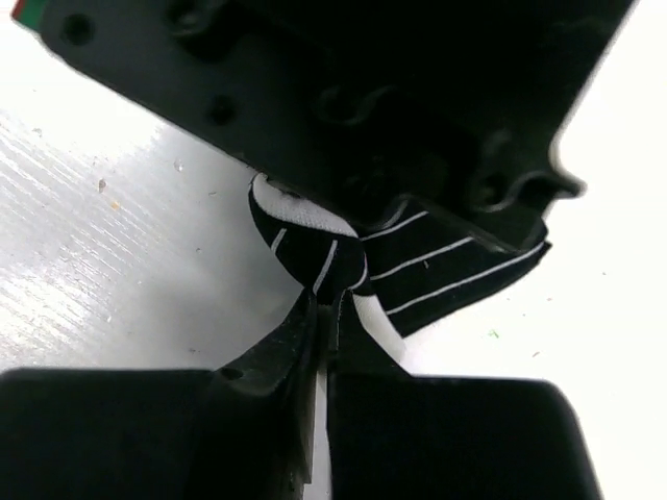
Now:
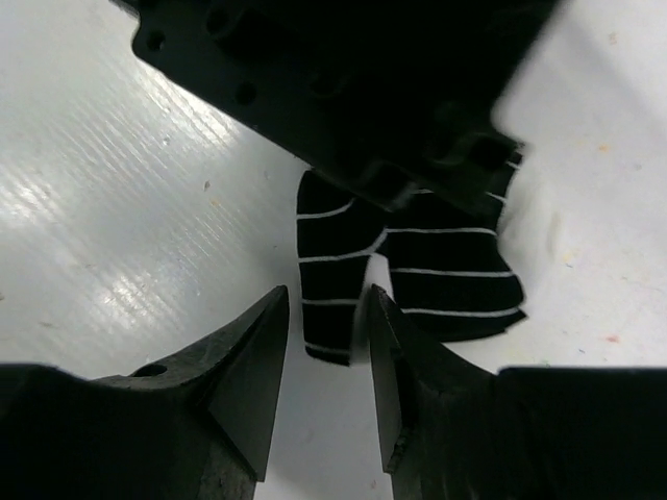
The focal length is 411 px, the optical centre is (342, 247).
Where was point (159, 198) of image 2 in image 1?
[39, 206]
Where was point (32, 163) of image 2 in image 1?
out of view
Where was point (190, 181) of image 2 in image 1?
[78, 182]
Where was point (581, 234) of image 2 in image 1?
hidden
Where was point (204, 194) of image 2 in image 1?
[100, 196]
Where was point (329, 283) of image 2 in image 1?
moved
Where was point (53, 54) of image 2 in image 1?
out of view
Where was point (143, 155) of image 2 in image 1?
[6, 152]
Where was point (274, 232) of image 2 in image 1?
[195, 234]
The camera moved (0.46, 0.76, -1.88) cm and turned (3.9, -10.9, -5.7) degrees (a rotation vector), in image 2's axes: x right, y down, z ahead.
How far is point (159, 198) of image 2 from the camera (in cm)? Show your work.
Match in image 1: (39, 206)
Lens distortion: small
With the camera's turn undone = (39, 206) rotated by (-3.9, 10.9, 5.7) degrees = (151, 214)
Disparity in y = 214 - 198 = 16 px
Pixels from centre = 214 - 247 = -33 px
Depth = (focal length · move down - pixels from centre · move ahead) / disparity = (411 · 0.76 - (-33) · (-1.88)) / 16 = (312.36 - 62.04) / 16 = 250.32 / 16 = 15.6 cm
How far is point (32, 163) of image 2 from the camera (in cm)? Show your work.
Match in image 1: out of view, so can't triangulate
Depth ≈ 14.9 cm
